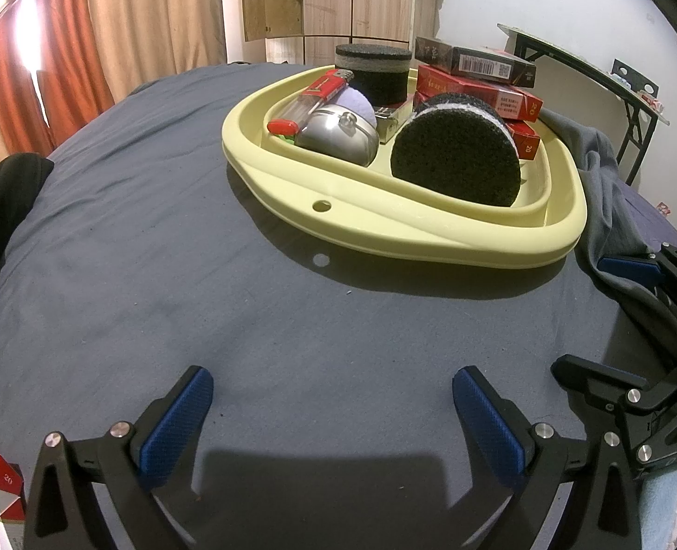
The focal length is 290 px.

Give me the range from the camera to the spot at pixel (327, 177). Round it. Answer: 13cm
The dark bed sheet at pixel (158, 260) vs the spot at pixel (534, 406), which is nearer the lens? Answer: the spot at pixel (534, 406)
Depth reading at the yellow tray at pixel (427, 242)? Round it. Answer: 11cm
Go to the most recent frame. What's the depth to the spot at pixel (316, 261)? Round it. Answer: 15cm
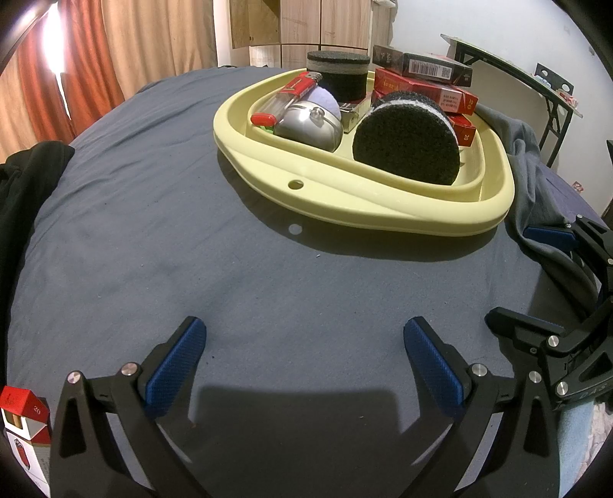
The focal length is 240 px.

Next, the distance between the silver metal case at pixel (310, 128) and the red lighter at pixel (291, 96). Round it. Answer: 4cm
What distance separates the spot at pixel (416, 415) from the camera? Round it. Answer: 8cm
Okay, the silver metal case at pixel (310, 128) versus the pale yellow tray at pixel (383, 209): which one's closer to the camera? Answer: the pale yellow tray
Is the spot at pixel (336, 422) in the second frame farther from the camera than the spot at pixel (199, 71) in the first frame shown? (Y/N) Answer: N
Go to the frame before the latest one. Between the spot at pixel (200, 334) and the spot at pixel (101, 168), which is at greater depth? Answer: the spot at pixel (101, 168)
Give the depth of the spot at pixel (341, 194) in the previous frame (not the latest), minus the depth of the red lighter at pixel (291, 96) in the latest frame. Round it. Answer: -3cm
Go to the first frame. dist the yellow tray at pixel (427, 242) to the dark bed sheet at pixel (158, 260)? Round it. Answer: 15cm
